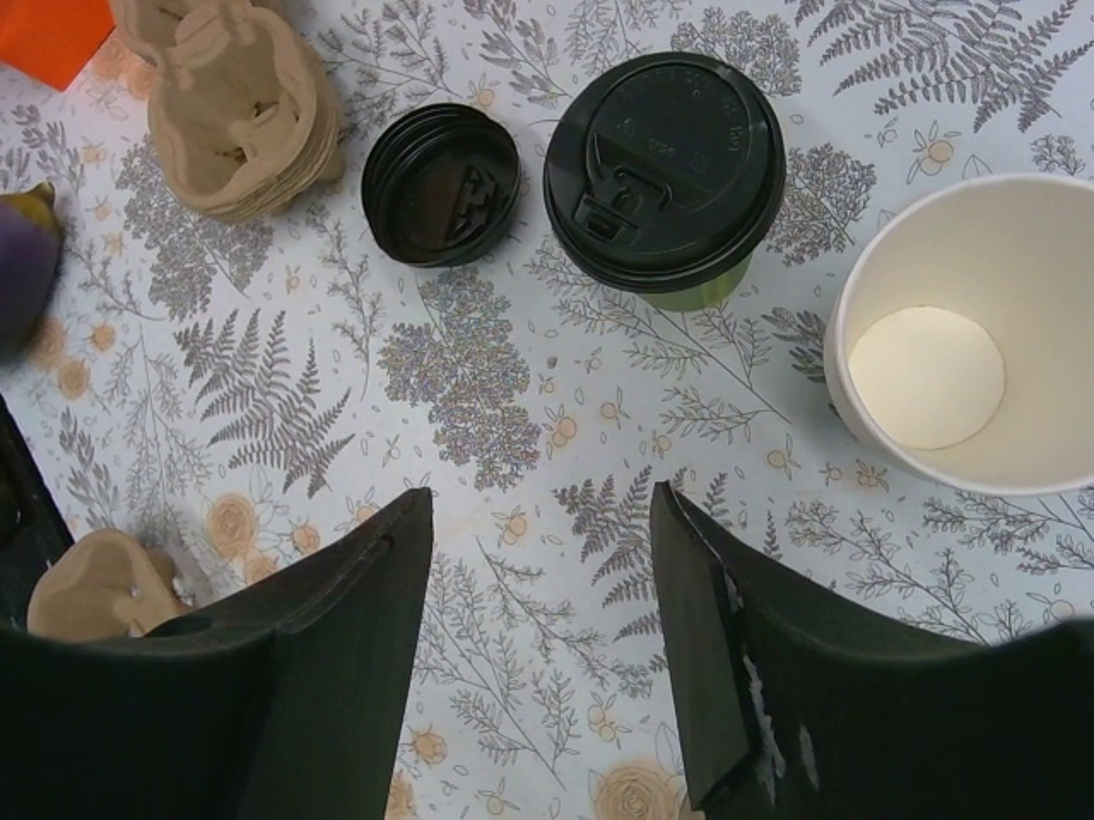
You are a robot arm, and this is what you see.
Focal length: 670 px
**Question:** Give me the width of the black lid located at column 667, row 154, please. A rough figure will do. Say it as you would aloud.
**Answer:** three inches

